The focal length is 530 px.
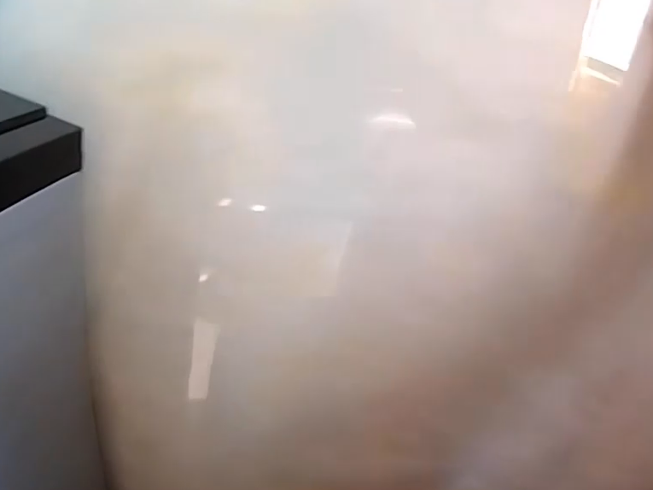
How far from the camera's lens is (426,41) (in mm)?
350

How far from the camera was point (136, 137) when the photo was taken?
43.3 centimetres

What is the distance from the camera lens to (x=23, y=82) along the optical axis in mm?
426

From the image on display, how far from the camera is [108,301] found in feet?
1.708

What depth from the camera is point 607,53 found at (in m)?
0.325

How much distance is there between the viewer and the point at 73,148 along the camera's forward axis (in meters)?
0.387

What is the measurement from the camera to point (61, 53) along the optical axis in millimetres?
410

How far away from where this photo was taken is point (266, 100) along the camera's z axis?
0.397 m

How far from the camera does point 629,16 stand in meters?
0.310
